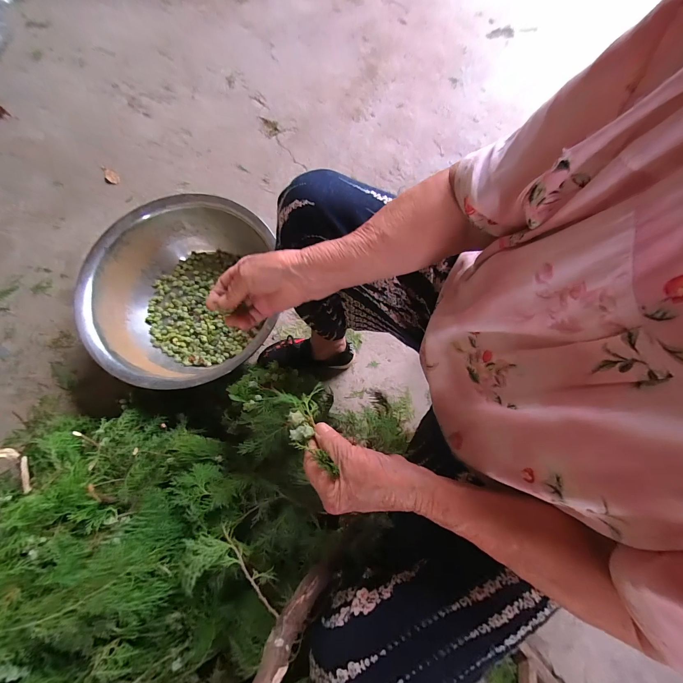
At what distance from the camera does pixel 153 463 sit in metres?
0.548

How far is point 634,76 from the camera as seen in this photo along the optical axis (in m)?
0.169

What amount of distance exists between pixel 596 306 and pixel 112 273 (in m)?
0.894

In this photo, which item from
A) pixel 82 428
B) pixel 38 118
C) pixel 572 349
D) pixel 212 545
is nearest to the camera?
pixel 572 349

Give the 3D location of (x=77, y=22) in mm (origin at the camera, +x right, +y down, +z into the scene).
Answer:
(-899, -1083, 1028)

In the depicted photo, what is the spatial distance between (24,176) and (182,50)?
627 mm

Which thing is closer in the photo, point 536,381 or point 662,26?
point 662,26

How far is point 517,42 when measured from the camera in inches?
39.87

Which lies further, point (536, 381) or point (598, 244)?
point (536, 381)

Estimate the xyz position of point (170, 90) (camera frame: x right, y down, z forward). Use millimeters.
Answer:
(-554, -814, 979)

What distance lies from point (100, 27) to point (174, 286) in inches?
39.04

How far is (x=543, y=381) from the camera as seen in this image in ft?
0.759

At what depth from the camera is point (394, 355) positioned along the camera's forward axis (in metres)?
0.782

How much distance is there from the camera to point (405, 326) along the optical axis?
0.446m

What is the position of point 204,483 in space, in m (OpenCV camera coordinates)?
(-0.238, 0.246, 0.523)

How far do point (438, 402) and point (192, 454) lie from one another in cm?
46.2

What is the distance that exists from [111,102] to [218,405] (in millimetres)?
1051

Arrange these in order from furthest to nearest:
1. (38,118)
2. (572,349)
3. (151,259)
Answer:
(38,118), (151,259), (572,349)

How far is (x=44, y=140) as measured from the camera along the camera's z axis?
918 millimetres

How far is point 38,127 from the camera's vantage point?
92.8cm

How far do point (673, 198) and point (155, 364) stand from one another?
32.82 inches

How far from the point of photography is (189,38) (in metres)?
0.990

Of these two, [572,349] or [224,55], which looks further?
[224,55]
